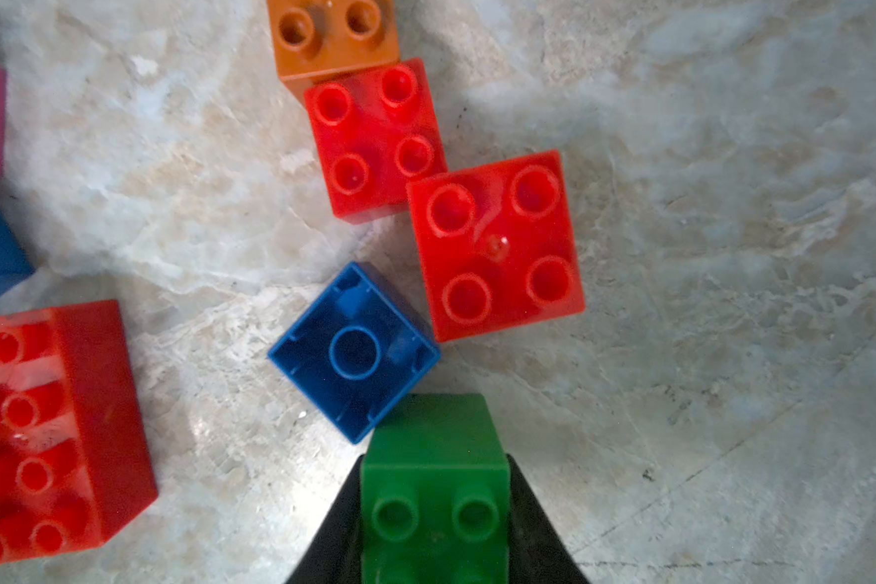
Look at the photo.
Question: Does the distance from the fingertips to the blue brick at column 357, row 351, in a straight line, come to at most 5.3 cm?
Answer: Yep

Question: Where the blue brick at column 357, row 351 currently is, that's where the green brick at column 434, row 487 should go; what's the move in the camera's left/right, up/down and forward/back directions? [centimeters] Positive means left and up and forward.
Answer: (+2.0, +2.3, +2.0)

